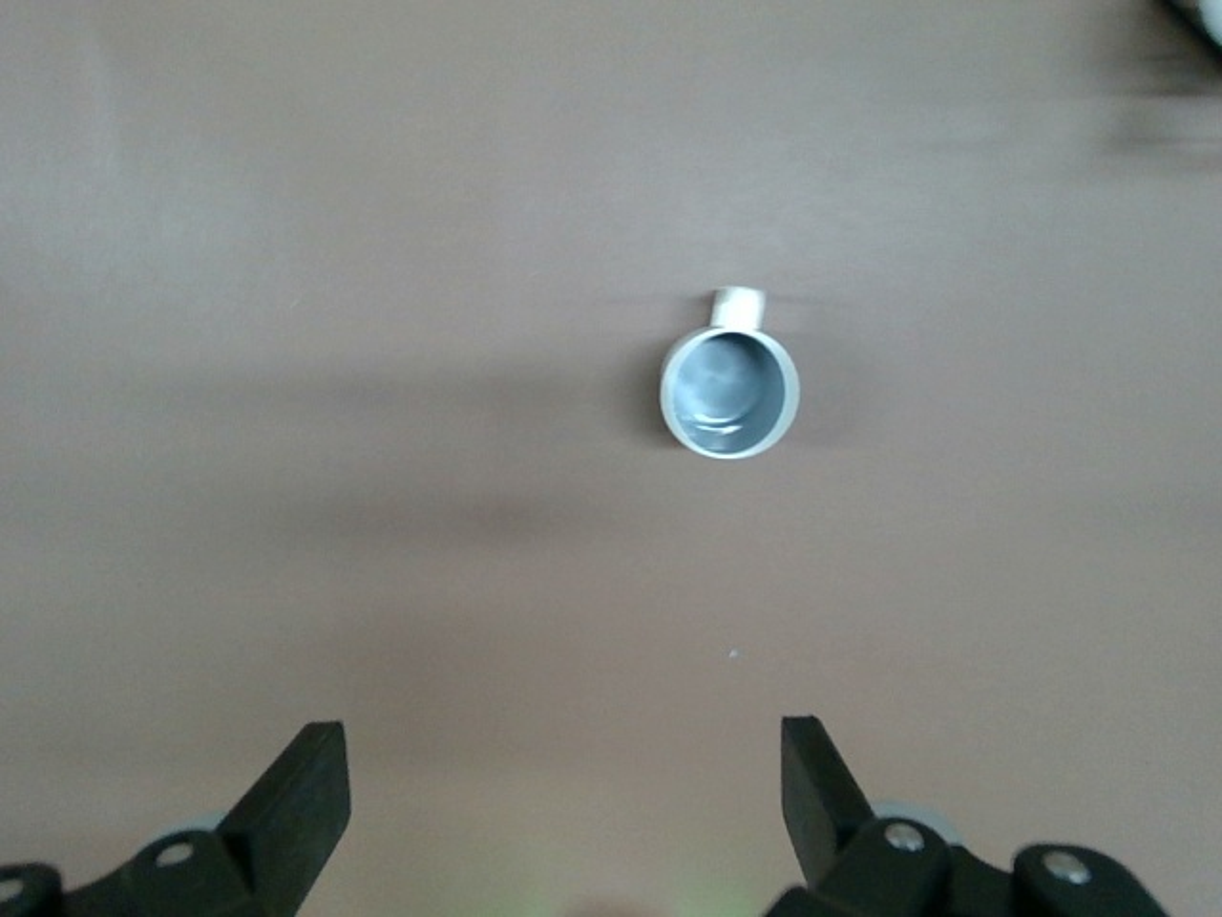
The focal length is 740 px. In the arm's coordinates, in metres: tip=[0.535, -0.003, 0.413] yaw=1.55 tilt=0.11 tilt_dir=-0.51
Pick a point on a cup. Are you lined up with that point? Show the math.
Cup: pixel (728, 377)
Where the gripper would land: (624, 424)
Offset right in the image ≈ 0.078 m
Offset up in the image ≈ 0.038 m
Image right, in the arm's axes = (cos(yaw), sin(yaw)) = (cos(1.55), sin(1.55)) = (0.021, 1.000)
Image up, in the arm's axes = (-sin(yaw), cos(yaw)) = (-1.000, 0.021)
Move = offset right · image right + offset up · image up = 0.078 · (0.021, 1.000) + 0.038 · (-1.000, 0.021) = (-0.036, 0.079) m
New position = tip + move = (0.535, -0.003) + (-0.036, 0.079) = (0.499, 0.076) m
Distance to move = √((-0.036)² + 0.079²) = 0.087 m
Lined up (within 0.02 m)? 0.087 ≥ 0.02, so no
